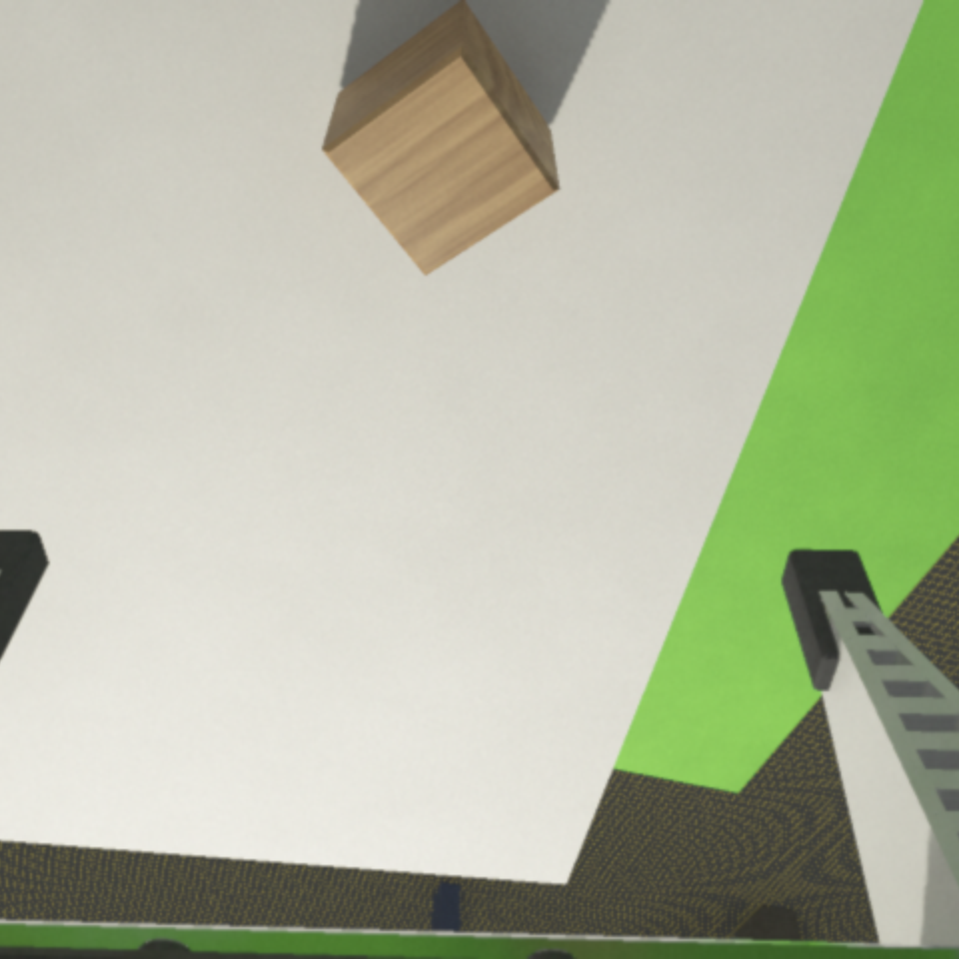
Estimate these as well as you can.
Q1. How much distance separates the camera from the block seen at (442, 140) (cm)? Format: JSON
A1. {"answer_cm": 21.9}

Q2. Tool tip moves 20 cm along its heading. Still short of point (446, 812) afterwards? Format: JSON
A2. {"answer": false}

